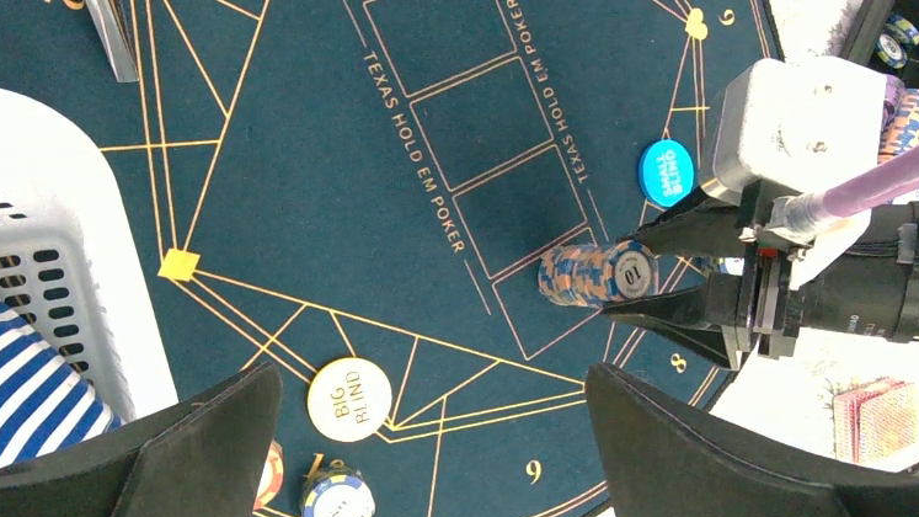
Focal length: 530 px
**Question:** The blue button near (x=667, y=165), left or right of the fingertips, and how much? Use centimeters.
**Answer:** right: 17.1 cm

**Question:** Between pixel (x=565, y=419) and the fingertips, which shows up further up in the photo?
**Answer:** the fingertips

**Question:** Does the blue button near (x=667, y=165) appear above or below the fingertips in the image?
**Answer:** above

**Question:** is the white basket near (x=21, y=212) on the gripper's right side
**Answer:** no

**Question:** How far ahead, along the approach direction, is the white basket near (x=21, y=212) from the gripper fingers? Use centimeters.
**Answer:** around 9.9 cm

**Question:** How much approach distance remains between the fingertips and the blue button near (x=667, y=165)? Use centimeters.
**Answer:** around 25.3 cm

